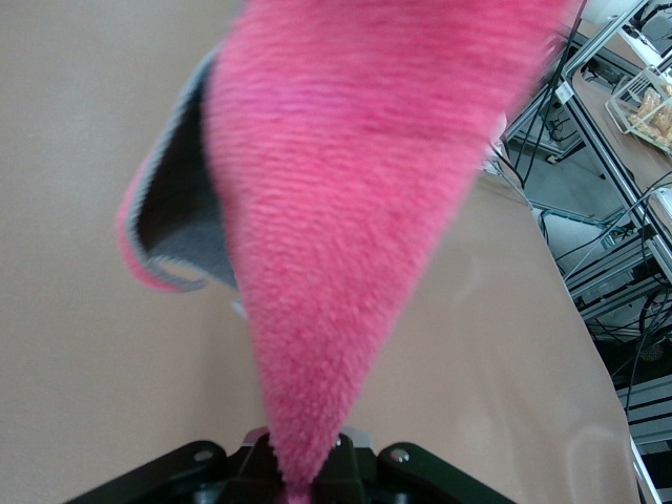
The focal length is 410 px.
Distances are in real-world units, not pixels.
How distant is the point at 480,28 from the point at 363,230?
2.10 inches

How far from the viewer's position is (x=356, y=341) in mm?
109

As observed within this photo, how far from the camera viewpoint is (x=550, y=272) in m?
0.76

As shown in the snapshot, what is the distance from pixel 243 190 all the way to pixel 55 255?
0.38 meters

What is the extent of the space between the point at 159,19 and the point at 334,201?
2.384 ft

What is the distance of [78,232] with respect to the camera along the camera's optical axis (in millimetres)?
413

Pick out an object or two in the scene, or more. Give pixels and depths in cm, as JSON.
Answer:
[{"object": "towel", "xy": [336, 209], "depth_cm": 10.6}]

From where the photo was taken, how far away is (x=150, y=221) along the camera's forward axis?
12.9cm

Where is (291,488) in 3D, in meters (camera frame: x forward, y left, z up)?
(0.101, 0.012, -0.058)

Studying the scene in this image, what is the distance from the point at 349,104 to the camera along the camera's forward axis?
101mm

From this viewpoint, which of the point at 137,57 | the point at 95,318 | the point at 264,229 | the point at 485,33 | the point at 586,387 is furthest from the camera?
the point at 586,387

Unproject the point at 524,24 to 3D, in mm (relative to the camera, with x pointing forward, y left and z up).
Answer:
(87, -40, 50)

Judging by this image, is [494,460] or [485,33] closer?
[485,33]

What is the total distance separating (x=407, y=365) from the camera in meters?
0.51

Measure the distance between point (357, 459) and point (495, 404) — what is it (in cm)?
48.0

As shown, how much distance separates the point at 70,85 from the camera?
50.6cm

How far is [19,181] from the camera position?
41.4 centimetres

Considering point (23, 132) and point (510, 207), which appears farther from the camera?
point (510, 207)
